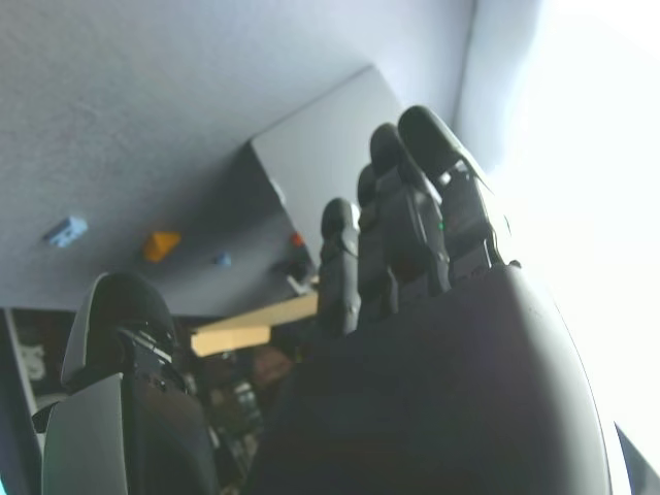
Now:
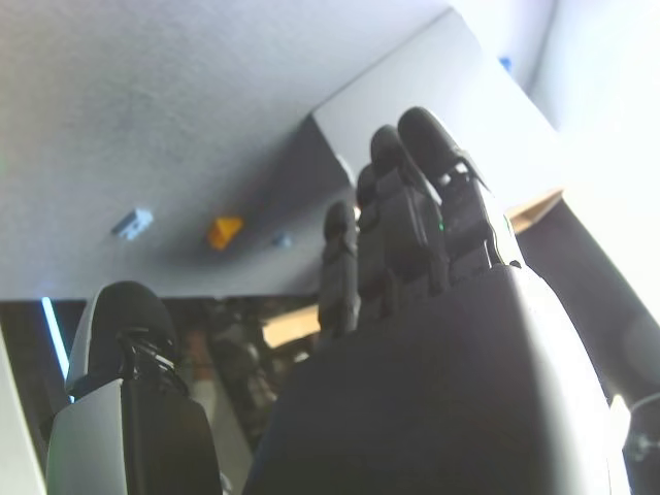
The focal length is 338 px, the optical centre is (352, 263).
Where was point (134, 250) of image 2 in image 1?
[65, 258]
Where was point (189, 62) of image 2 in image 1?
[132, 87]
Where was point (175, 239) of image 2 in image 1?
[109, 250]
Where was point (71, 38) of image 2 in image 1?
[22, 58]
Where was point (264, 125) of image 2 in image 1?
[203, 148]
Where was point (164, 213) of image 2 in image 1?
[99, 223]
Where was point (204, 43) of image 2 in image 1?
[147, 73]
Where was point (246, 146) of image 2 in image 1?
[186, 166]
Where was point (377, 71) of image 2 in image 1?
[309, 111]
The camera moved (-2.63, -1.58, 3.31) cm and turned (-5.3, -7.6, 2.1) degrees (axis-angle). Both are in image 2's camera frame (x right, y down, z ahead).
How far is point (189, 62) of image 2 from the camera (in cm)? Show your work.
Match in image 1: (132, 87)
Lens distortion: small
With the camera's turn undone = (132, 87) rotated by (5.3, 7.6, -2.1) degrees = (175, 68)
Parallax in x = 175 − 189 = -14 px
Pixels from centre = 175 − 352 = -177 px
Depth = (focal length × move right − pixels from centre × move ahead) ÷ parallax = (338 × (-2.63) − (-177) × 3.31) ÷ (-14) = (-888.94 − (-585.87)) ÷ (-14) = -303.07 ÷ (-14) = 21.6 cm
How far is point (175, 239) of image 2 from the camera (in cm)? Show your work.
Match in image 1: (109, 250)
Lens distortion: small
With the camera's turn undone = (109, 250) rotated by (5.3, 7.6, -2.1) degrees = (169, 228)
Parallax in y = 228 − 239 = -11 px
Pixels from centre = 228 − 263 = -35 px
Depth = (focal length × move down − pixels from centre × move ahead) ÷ parallax = (338 × (-1.58) − (-35) × 3.31) ÷ (-11) = (-534.04 − (-115.85)) ÷ (-11) = -418.19 ÷ (-11) = 38.0 cm
